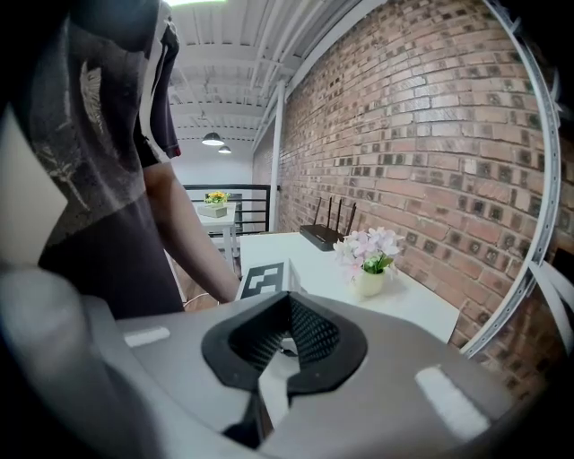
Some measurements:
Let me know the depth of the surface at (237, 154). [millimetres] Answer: Around 4466 millimetres.
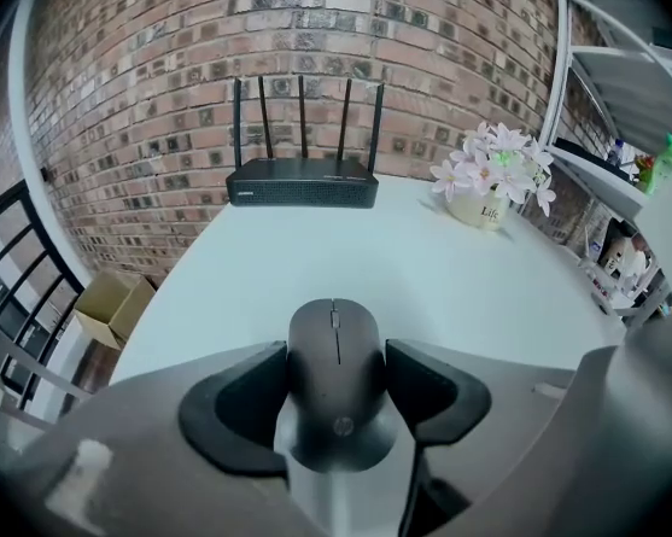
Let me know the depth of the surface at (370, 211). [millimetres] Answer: Around 288 millimetres.
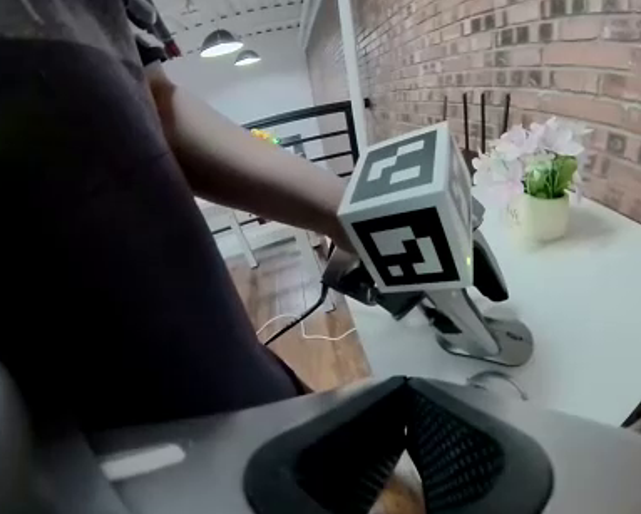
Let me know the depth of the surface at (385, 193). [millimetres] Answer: Around 123 millimetres.
